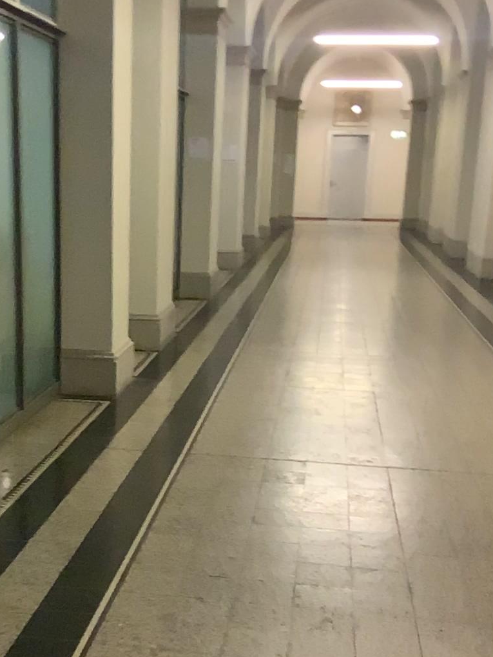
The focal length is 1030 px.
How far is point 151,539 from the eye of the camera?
3985 mm

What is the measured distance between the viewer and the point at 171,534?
13.3 ft

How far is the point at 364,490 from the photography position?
4.75 m

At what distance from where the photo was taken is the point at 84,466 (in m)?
4.83

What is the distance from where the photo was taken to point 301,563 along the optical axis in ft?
12.6
